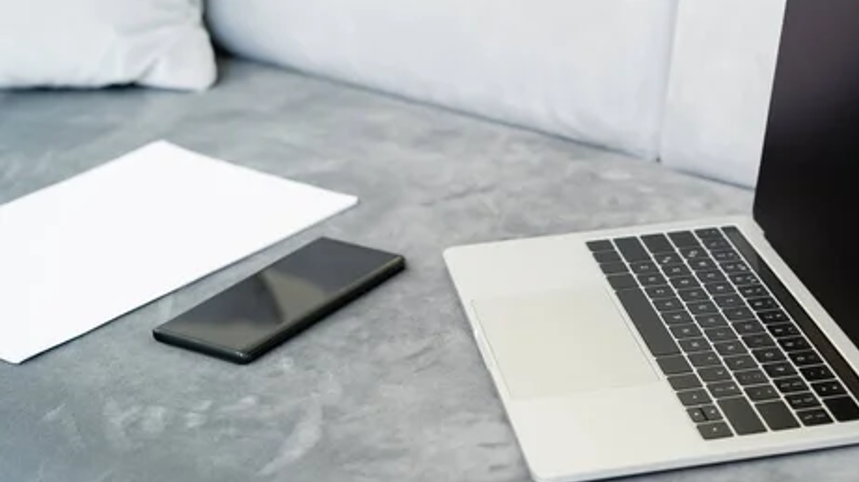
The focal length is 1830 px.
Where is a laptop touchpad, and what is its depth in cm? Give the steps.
Location: (561, 343)
Opposite edges: (481, 326), (647, 360)
Size in pixels = √((647 − 481)² + (360 − 326)²) = 169 px
Physical size ≈ 9.8 cm
Distance from the camera = focal length × physical size / size in pixels = 1830 × 9.8 / 169 = 106.1 cm
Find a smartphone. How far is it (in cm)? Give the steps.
Location: (280, 300)
Opposite edges: (164, 343), (401, 255)
Size in pixels = √((401 − 164)² + (343 − 255)²) = 253 px
Physical size ≈ 15.4 cm
Distance from the camera = focal length × physical size / size in pixels = 1830 × 15.4 / 253 = 111.4 cm
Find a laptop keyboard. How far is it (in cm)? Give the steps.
Location: (729, 335)
Opposite edges: (613, 239), (845, 421)
Size in pixels = √((845 − 613)² + (421 − 239)²) = 295 px
Physical size ≈ 17.1 cm
Distance from the camera = focal length × physical size / size in pixels = 1830 × 17.1 / 295 = 106.1 cm
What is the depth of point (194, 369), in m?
1.07
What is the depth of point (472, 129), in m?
1.42
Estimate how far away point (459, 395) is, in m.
1.03
